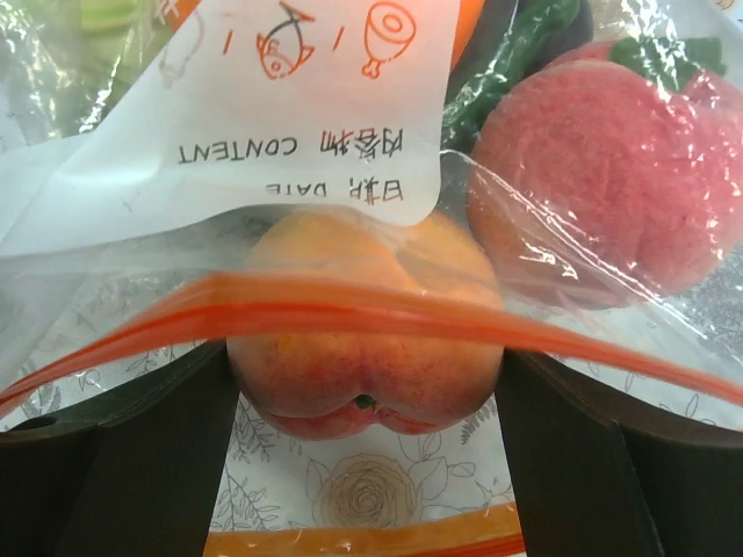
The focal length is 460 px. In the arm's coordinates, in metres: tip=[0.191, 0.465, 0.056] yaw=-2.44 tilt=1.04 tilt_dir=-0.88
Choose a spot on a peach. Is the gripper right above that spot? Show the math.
Peach: at (320, 385)
Where the gripper would land: (367, 342)
Offset right in the image ≈ -0.011 m
Offset up in the image ≈ -0.012 m
Image right, in the arm's axes = (cos(yaw), sin(yaw)) = (cos(-2.44), sin(-2.44)) = (-0.764, -0.645)
Image up, in the arm's axes = (-sin(yaw), cos(yaw)) = (0.645, -0.764)
Move = offset right × image right + offset up × image up = -0.011 × (-0.764, -0.645) + (-0.012) × (0.645, -0.764) = (0.001, 0.016) m
New position = tip + move = (0.191, 0.465) + (0.001, 0.016) = (0.192, 0.481) m
Length of the move = √(0.001² + 0.016²) = 0.016 m
Lined up (within 0.02 m)? 0.016 < 0.02, so yes
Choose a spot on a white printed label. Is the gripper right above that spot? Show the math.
White printed label: at (293, 101)
Where the gripper would land: (367, 342)
Offset right in the image ≈ -0.021 m
Offset up in the image ≈ 0.062 m
Image right, in the arm's axes = (cos(yaw), sin(yaw)) = (cos(-2.44), sin(-2.44)) = (-0.764, -0.645)
Image up, in the arm's axes = (-sin(yaw), cos(yaw)) = (0.645, -0.764)
Move = offset right × image right + offset up × image up = -0.021 × (-0.764, -0.645) + 0.062 × (0.645, -0.764) = (0.056, -0.034) m
New position = tip + move = (0.191, 0.465) + (0.056, -0.034) = (0.247, 0.431) m
Length of the move = √(0.056² + (-0.034)²) = 0.066 m
Lined up (within 0.02 m)? 0.066 ≥ 0.02, so no
